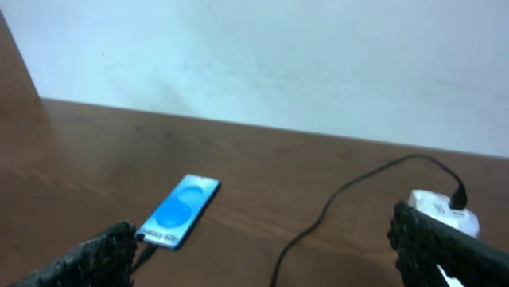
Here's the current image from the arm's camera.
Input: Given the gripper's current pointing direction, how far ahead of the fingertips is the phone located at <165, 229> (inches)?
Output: 8.6 in from the fingertips.
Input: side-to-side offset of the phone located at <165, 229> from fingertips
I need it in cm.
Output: It comes to 13.0 cm left.
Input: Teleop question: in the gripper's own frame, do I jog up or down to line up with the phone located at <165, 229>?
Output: It's down.
